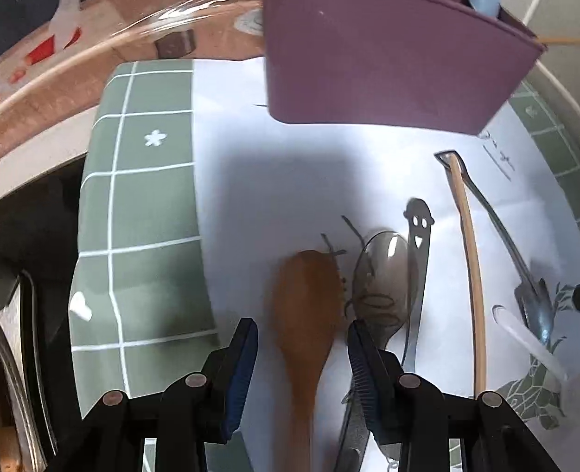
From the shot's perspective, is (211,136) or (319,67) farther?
(211,136)

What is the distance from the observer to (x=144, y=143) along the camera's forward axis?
0.511ft

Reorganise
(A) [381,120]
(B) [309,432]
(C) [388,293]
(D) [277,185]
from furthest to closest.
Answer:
(A) [381,120]
(D) [277,185]
(C) [388,293]
(B) [309,432]

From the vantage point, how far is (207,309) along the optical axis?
12.7cm

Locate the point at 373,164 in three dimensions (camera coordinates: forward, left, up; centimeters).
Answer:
(16.8, -5.1, 4.4)

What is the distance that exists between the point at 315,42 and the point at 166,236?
0.127 m

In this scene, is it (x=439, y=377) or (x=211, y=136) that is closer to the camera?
(x=439, y=377)

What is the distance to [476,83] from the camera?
140 millimetres

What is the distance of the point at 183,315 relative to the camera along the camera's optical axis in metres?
0.124

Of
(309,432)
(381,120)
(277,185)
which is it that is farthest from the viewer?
(381,120)

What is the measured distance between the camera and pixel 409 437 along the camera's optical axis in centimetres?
5.2

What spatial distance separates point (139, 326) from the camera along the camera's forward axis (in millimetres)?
118

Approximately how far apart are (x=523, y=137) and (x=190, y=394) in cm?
31.1

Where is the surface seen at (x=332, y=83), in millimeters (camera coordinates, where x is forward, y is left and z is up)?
(151, -24, 90)

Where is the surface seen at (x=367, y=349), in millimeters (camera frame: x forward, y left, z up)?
(93, -27, -40)

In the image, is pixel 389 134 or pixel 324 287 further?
pixel 389 134

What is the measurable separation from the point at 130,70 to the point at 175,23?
0.167ft

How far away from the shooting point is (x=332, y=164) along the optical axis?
166 mm

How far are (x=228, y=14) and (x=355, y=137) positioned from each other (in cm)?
14.4

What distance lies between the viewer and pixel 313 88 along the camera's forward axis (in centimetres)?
15.5

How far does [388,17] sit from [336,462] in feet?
0.708

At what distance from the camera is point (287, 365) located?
11.8cm

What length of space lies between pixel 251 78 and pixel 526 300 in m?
0.253
